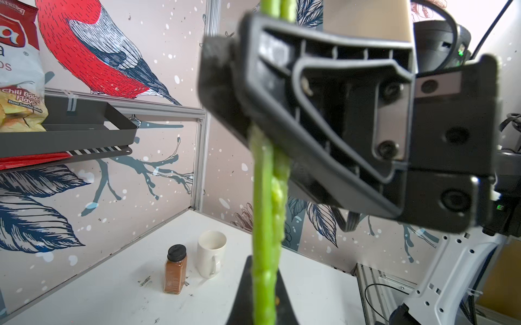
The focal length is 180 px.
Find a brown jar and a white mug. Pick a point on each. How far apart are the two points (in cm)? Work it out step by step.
Brown jar: pixel (176, 262), depth ≈ 44.3 cm
White mug: pixel (212, 239), depth ≈ 55.8 cm
Difference in the image plane ≈ 5.8 cm
Depth difference = 55.8 - 44.3 = 11.5 cm
Total distance = √(difference in the image plane² + depth difference²) = √(5.8² + 11.5²) = 12.9 cm
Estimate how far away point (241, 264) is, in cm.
59.4
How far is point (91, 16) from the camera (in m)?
0.420
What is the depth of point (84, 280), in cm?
45.8
